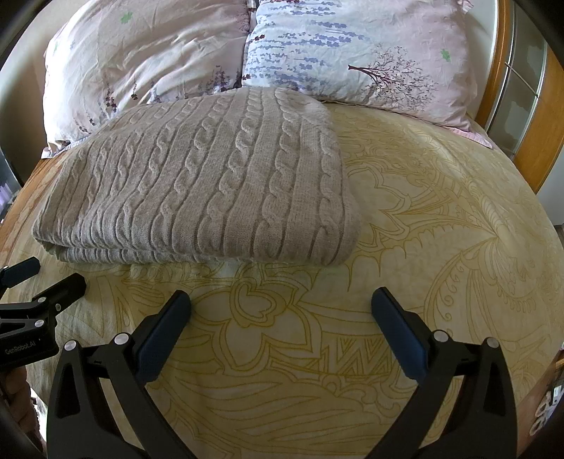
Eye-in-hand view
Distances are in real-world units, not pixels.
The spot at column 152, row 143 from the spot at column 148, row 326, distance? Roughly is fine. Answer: 12 cm
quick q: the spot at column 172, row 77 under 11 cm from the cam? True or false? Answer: False
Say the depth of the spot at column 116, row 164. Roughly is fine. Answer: 12 cm
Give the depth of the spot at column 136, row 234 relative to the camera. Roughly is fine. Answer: 9 cm
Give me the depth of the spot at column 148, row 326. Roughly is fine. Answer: 7 cm
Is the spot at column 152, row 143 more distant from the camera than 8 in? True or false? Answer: False
